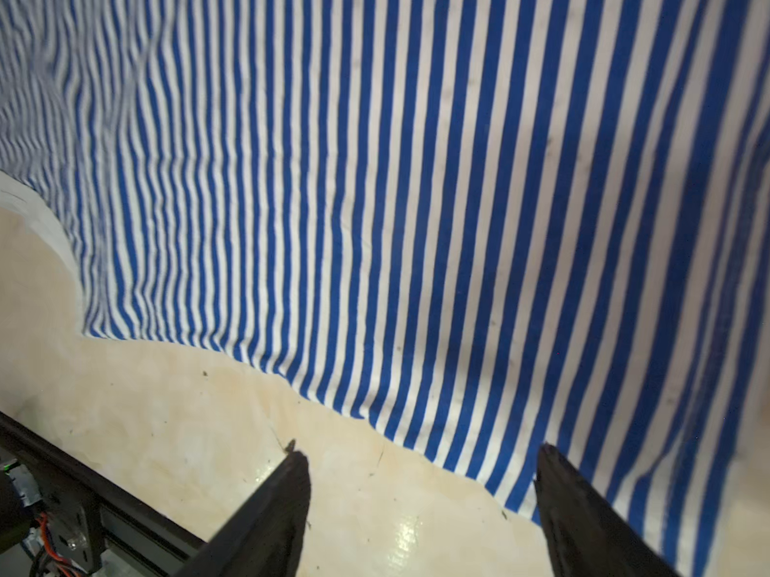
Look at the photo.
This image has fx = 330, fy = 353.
Question: What lateral correction lines the TCP up with the striped cloth at [481, 214]?
Answer: right: 0.9in

Question: How far ahead, along the approach direction, is the striped cloth at [481, 214] from the gripper fingers?
Answer: approx. 2.0in

Question: camera image wise should i go up or down to be aiming at the striped cloth at [481, 214]
Answer: up

